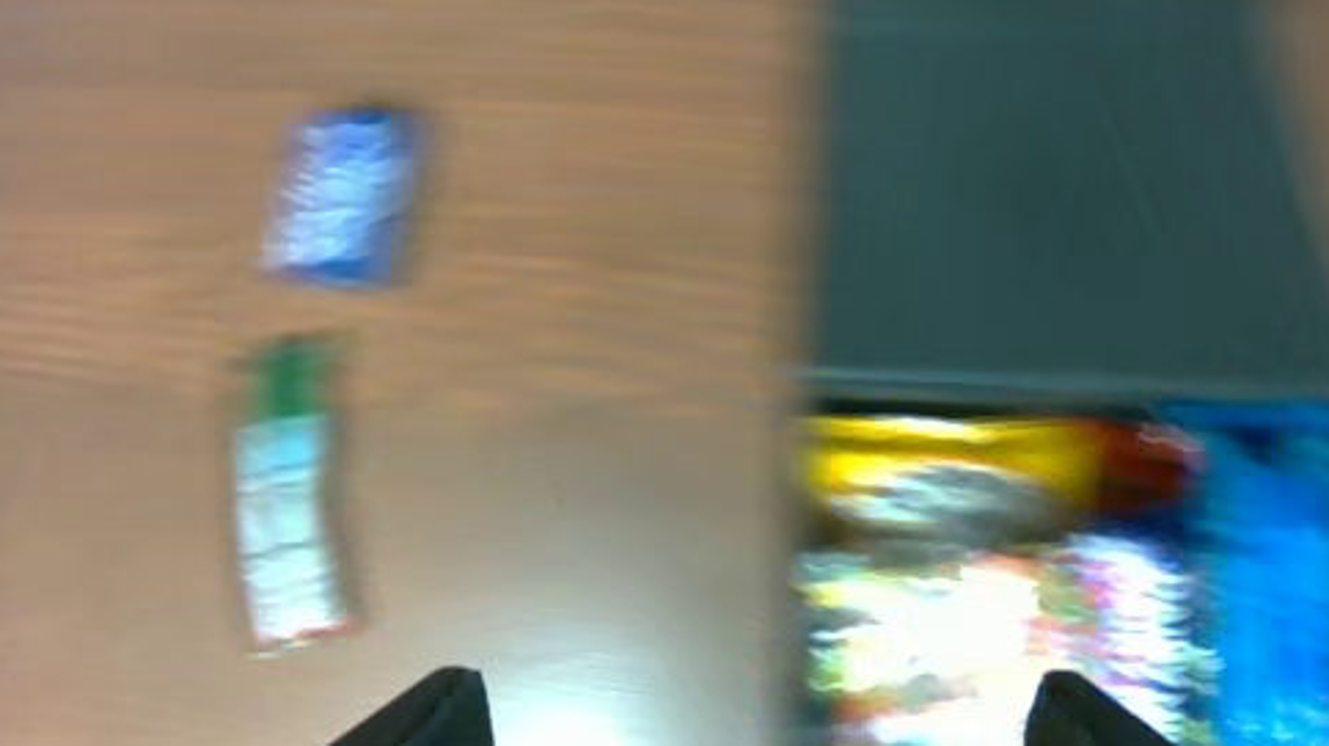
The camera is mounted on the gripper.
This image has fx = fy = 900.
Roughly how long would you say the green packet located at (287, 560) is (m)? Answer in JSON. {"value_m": 0.14}
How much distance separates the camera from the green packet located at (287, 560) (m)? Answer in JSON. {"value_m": 0.41}
